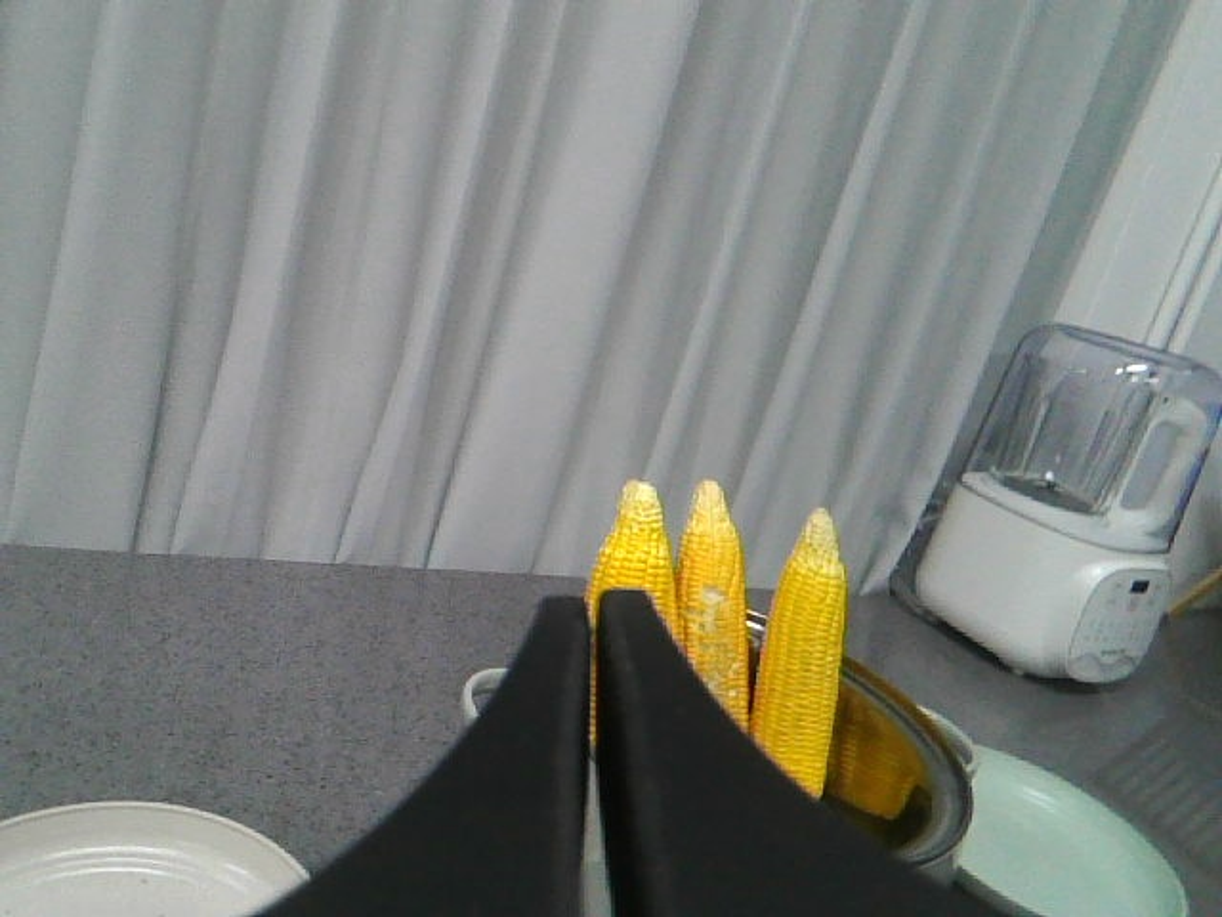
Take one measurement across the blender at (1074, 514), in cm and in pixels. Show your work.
True size ≈ 37.1 cm
Opposite edges: (1001, 660), (1157, 350)
Apparent size = √((1157 - 1001)² + (660 - 350)²) = 347 px
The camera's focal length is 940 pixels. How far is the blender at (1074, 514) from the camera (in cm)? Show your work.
Depth = focal length · true size / apparent size = 940 · 37.1 / 347 = 100.5 cm
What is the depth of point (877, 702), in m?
0.572
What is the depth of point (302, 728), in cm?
61.3
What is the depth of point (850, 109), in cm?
88.4
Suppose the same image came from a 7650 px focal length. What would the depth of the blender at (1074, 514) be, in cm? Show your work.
Depth = focal length · true size / apparent size = 7650 · 37.1 / 347 = 817.9 cm
